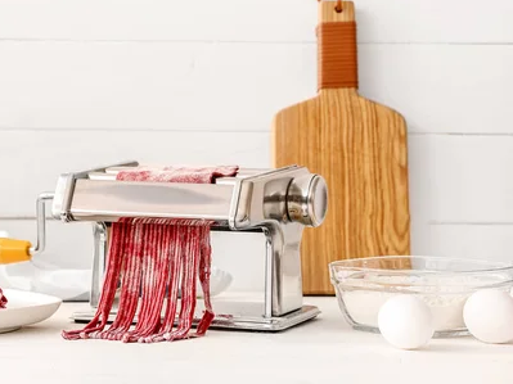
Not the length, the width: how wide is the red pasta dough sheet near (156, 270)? roughly 0.09 metres
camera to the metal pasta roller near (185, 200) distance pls roughly 1.27 metres
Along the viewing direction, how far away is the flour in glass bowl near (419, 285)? roughly 1.29 metres
